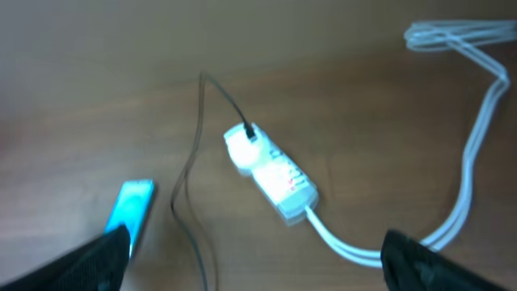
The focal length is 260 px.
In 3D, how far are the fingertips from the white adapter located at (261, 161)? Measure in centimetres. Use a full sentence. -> The white adapter located at (261, 161) sits 33.4 cm from the gripper's fingertips.
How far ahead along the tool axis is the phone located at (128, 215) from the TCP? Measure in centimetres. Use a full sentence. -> The forward offset of the phone located at (128, 215) from the gripper's fingertips along the gripper's axis is 28.7 cm.
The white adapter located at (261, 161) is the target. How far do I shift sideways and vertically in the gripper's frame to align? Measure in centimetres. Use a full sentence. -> The in-plane displacement from the gripper axis to the white adapter located at (261, 161) amounts to 0.7 cm right and 13.1 cm down.
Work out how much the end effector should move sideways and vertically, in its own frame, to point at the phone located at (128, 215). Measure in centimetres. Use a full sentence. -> Aligning the claw with the phone located at (128, 215) in gripper coordinates takes 22.3 cm left and 22.8 cm down.
